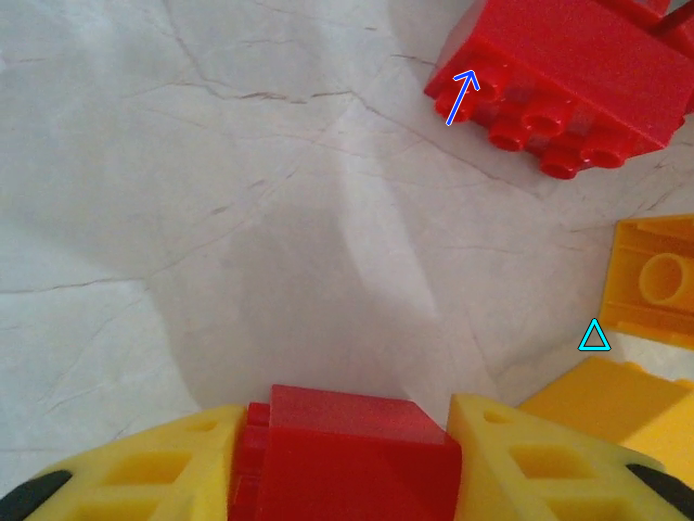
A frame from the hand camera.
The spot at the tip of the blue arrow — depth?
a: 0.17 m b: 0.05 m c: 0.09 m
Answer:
c
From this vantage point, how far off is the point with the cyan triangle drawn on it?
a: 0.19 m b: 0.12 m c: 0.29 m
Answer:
b
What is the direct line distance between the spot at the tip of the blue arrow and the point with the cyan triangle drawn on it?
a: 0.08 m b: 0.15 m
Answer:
a
